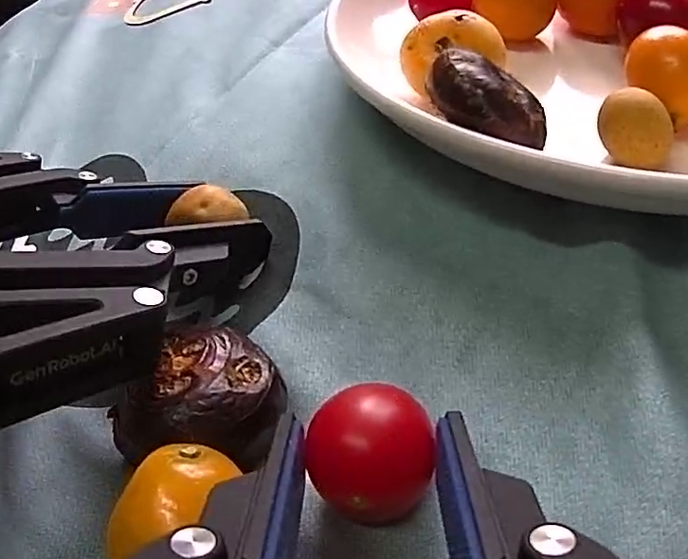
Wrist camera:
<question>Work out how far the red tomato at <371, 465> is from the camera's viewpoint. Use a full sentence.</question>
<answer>The range from the camera to the red tomato at <371, 465> is 0.113 m.</answer>
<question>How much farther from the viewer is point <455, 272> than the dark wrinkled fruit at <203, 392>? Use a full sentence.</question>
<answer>Measured from the camera, point <455, 272> sits behind the dark wrinkled fruit at <203, 392> by 0.035 m.</answer>
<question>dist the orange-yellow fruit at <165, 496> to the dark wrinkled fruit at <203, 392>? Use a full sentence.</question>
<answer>The segment joining the orange-yellow fruit at <165, 496> and the dark wrinkled fruit at <203, 392> has a length of 0.033 m.</answer>
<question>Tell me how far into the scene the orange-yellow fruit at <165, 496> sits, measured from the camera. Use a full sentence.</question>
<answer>The picture puts the orange-yellow fruit at <165, 496> at a depth of 0.107 m.</answer>
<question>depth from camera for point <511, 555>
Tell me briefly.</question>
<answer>The distance between the lens and point <511, 555> is 0.075 m.</answer>
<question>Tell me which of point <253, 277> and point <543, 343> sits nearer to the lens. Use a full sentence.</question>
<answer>Between point <543, 343> and point <253, 277>, the nearer to the camera turns out to be point <543, 343>.</answer>
